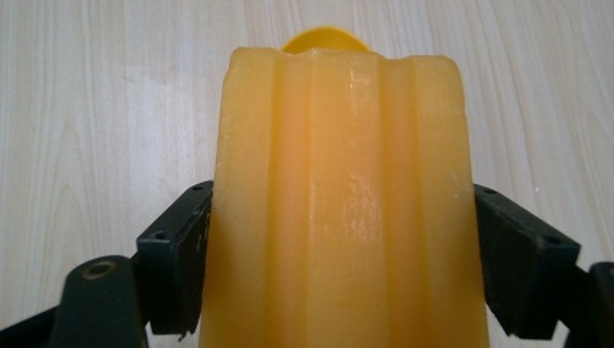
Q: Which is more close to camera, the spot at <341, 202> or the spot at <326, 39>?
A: the spot at <341, 202>
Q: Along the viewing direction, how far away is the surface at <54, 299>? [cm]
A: roughly 18.4 cm
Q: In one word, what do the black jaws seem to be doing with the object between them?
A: Grasping
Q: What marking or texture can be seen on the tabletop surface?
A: Pale wood grain
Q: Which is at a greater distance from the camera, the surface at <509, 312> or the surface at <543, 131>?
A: the surface at <543, 131>
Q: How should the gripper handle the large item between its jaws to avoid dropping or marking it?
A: Hold it by its sides with a firm but gentle, even grip.
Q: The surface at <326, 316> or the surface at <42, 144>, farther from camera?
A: the surface at <42, 144>
